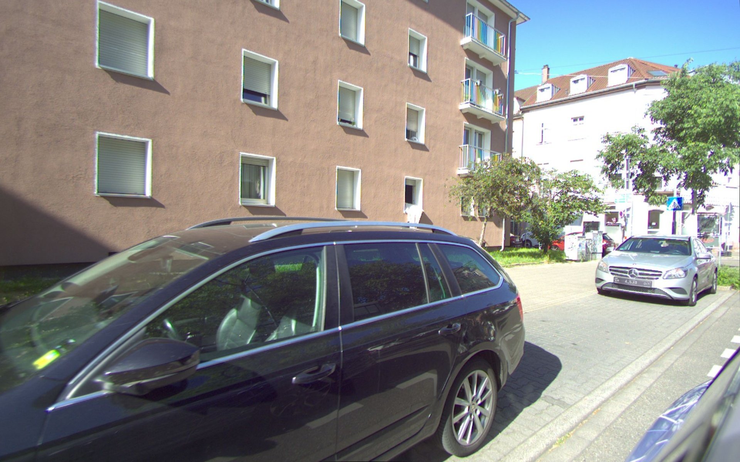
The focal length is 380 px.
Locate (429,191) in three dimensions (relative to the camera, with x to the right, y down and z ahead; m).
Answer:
(2.67, -1.38, 15.83)

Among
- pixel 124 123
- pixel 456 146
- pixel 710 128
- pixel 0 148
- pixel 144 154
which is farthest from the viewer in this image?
pixel 456 146

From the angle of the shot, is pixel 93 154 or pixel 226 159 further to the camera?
pixel 226 159

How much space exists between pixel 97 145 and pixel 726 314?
42.7 ft

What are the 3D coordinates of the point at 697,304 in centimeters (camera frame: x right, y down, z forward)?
(677, 152, 780)

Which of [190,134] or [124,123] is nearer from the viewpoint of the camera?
[124,123]

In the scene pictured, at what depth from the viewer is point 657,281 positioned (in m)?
8.07

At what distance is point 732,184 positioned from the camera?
29437mm

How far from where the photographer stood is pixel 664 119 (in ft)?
41.1

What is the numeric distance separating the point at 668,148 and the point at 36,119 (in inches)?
683

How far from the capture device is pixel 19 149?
7.62 meters

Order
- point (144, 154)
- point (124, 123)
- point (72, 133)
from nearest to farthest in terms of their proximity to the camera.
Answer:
point (72, 133)
point (124, 123)
point (144, 154)

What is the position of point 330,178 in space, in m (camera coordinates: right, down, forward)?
(-1.14, -1.53, 12.58)

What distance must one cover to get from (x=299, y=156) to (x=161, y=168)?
3.92 metres

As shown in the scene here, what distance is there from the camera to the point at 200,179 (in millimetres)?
9890

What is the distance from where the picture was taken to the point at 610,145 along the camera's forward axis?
13.2m

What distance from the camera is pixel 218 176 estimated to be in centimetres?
1018

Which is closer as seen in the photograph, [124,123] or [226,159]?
[124,123]

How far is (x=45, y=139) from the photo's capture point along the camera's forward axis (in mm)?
7860

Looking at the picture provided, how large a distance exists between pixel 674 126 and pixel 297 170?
12.6 metres

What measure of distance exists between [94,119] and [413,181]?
10.8 metres

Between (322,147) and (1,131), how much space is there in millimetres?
7527

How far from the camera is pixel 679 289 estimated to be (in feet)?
24.9
